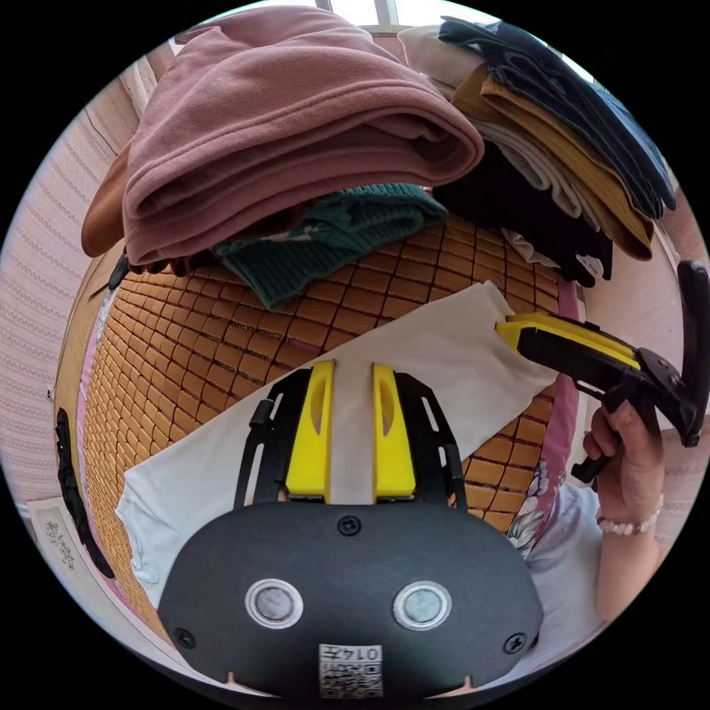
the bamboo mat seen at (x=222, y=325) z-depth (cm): 17.1
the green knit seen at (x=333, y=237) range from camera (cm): 14.4
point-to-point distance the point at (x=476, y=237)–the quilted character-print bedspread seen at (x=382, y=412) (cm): not in view
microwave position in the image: not visible
